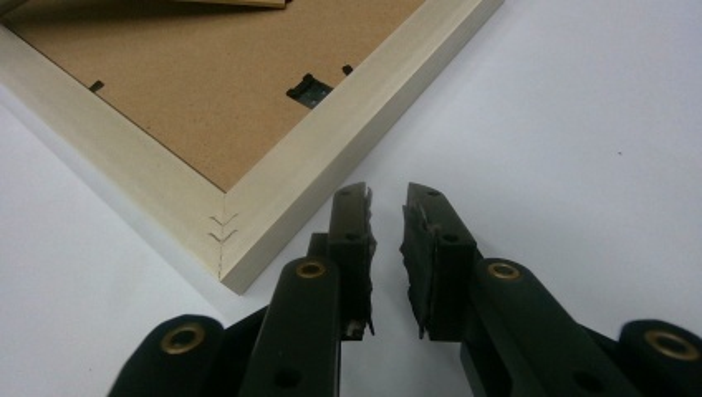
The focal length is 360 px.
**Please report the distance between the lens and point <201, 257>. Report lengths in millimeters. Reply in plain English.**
It's about 119 millimetres away.

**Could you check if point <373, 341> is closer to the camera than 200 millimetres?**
Yes.

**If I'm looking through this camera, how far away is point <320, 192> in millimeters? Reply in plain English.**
Approximately 128 millimetres.

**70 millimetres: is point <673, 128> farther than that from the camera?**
Yes.

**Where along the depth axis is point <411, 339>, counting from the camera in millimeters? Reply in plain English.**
About 116 millimetres from the camera.

